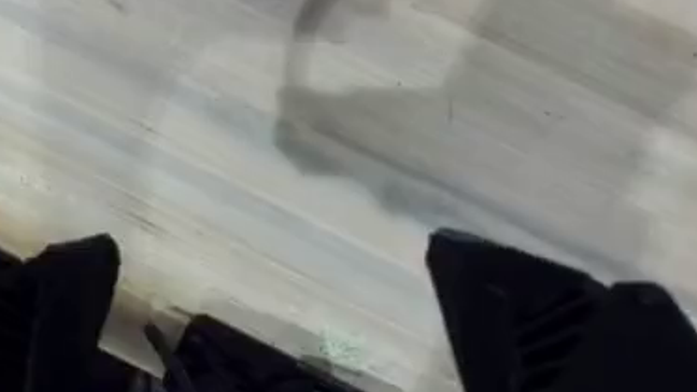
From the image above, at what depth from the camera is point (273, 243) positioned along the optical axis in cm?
43.8

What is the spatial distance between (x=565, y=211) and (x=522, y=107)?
0.068 m

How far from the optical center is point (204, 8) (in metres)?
0.386

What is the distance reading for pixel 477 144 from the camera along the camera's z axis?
1.321 ft

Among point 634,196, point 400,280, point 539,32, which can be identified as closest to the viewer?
point 539,32

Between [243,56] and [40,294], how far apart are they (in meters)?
0.269

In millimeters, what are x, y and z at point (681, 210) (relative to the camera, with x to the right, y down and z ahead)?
(184, 8, 407)

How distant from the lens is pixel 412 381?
1.531 ft

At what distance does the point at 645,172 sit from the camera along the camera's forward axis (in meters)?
0.400

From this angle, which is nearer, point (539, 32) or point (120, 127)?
point (539, 32)

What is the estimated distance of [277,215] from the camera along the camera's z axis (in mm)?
430

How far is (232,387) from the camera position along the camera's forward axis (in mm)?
464

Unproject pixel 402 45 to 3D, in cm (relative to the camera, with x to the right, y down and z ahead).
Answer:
(2.9, -8.3, 38.6)

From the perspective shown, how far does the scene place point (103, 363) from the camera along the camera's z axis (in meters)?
0.486

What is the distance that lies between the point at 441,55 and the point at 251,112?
0.114 metres

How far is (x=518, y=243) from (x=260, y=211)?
0.517 feet

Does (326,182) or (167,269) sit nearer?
(326,182)

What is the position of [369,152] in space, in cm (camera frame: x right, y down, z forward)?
(1.1, -2.6, 41.0)

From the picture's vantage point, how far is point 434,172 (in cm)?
41.1

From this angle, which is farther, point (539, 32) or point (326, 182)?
point (326, 182)

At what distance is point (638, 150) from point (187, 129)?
257 mm

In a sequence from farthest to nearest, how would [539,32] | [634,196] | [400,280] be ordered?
[400,280], [634,196], [539,32]

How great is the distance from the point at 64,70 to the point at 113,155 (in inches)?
2.39
